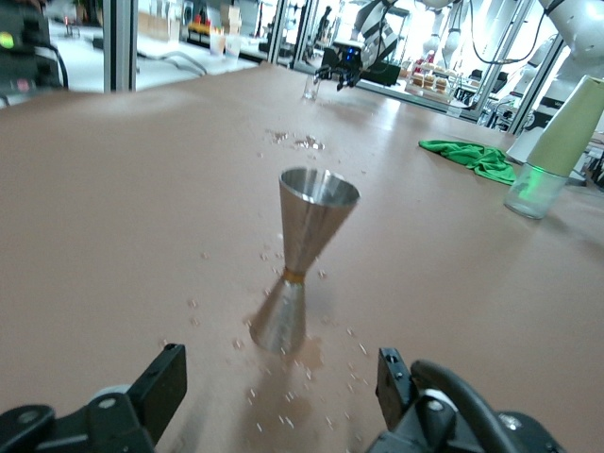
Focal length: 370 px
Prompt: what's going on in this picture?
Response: a metal double-ended jigger stands on a wet brown table in front of a gripper, with a green cloth, a clear cup with a pale green cone-shaped thing in it, and robot arms further back.

Prompt: Seen from my wrist camera, is the jigger at pixel (307, 256) above or below my line, and how far? Tell me briefly.
Response: A correction of 42 mm up.

Prompt: How far must you still advance to be level with the jigger at pixel (307, 256)? Tell me briefly.
Response: Roughly 59 mm ahead of the tips.

Prompt: To grab the jigger at pixel (307, 256), do I steer left or right? Tell me briefly.
Response: Easy: right.

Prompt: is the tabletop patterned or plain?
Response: it's a plain brown surface with some drops of liquid scattered on it.

